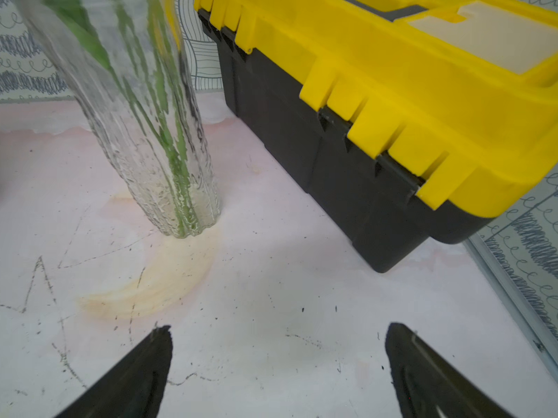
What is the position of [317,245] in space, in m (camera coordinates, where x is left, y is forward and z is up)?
(-0.042, 0.258, -0.037)

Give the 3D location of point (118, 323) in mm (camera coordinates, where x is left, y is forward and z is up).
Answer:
(139, 203, -93)

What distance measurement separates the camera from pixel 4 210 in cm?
25.3

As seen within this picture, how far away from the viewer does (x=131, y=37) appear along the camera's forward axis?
0.113 meters

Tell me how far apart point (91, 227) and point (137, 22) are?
219mm

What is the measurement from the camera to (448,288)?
240 mm

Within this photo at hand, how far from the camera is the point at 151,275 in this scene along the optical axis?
0.748ft

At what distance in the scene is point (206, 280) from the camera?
0.229m

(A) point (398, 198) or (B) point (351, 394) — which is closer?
(A) point (398, 198)

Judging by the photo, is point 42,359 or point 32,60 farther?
point 32,60

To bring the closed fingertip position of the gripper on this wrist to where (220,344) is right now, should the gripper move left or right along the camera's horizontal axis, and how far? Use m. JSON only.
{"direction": "left", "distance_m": 0.049}

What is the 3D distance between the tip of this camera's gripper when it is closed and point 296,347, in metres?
0.125

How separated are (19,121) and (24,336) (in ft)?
1.020

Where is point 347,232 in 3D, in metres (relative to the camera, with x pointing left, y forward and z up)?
(-0.075, 0.257, -0.023)

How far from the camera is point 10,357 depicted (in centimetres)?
18.5

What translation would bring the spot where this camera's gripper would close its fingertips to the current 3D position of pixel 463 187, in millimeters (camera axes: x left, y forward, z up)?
(-94, 23, 59)

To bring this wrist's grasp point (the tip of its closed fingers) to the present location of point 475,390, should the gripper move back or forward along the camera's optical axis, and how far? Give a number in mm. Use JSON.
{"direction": "back", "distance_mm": 31}

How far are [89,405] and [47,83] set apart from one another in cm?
52.2

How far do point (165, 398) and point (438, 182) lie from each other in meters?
0.231

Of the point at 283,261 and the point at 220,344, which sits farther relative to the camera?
the point at 283,261

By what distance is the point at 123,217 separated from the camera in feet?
0.852

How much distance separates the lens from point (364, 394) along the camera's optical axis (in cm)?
18.9

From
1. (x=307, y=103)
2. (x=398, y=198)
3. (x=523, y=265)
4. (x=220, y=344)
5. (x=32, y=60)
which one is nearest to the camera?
(x=398, y=198)

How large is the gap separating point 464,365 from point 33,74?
662mm

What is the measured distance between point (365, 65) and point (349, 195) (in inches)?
3.95

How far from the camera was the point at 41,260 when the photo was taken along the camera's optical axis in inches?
8.94

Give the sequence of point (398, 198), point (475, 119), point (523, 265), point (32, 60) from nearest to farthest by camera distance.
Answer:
point (475, 119) → point (398, 198) → point (523, 265) → point (32, 60)
